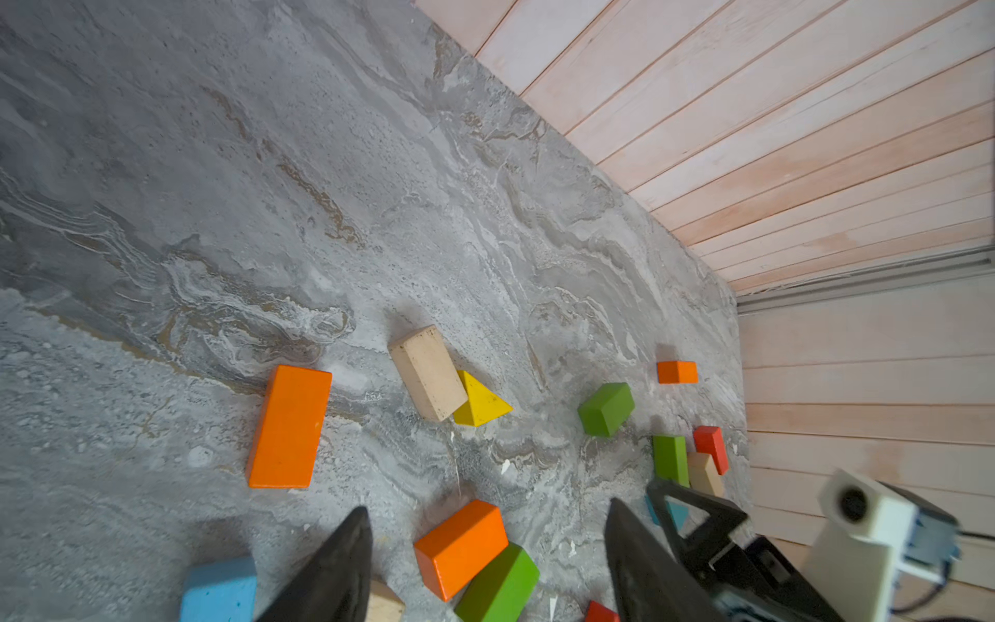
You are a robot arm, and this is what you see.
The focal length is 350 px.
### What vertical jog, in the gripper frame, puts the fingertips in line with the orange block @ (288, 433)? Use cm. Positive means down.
4.8

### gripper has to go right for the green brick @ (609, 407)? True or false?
True

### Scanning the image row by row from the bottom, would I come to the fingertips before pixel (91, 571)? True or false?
False

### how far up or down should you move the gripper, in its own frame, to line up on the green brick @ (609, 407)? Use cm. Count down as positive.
15.0

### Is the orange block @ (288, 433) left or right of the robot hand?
left

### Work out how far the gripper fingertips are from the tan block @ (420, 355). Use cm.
15.3

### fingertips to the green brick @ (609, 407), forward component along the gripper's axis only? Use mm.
218

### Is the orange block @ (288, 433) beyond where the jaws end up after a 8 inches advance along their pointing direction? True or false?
False

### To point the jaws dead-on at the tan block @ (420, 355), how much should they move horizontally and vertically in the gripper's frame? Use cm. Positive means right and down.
[-4.7, 4.1]

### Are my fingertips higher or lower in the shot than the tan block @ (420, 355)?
Lower

